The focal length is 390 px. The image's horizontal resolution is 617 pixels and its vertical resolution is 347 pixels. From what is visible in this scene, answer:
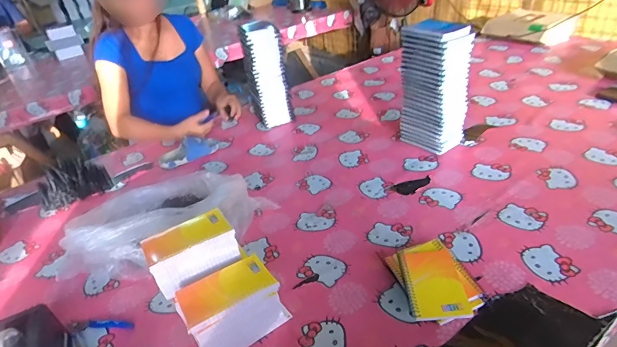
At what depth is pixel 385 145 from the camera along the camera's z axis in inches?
42.24

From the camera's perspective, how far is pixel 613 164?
0.91 metres

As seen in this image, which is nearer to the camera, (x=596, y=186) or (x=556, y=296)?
(x=556, y=296)

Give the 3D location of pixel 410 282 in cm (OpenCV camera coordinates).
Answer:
(16.1, 17.4, 60.5)

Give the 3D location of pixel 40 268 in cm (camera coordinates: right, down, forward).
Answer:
(-56.4, 20.3, 80.7)

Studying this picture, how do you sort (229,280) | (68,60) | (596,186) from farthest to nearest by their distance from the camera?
(68,60)
(596,186)
(229,280)

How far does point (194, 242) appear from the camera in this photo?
581 mm

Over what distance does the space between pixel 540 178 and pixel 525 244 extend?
245 mm

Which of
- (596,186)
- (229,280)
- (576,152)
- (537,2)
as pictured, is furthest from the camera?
(537,2)

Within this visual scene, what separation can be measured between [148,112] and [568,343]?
1.36 meters

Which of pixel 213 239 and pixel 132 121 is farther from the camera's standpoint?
pixel 132 121

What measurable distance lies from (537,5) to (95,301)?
7.422 feet

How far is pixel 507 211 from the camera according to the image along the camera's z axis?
78.8cm

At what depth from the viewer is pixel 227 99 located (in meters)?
1.38

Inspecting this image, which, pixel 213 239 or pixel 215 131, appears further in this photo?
pixel 215 131

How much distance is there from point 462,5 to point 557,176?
1634 millimetres

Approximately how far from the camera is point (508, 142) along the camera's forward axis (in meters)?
1.03

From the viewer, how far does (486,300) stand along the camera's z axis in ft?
1.92

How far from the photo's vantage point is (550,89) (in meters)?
1.29

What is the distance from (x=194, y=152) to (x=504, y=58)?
4.188 feet

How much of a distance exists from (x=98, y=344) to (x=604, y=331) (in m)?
0.78

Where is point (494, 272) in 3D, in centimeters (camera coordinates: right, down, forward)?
(31.7, 17.1, 65.4)

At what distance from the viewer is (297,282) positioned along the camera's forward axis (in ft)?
2.24
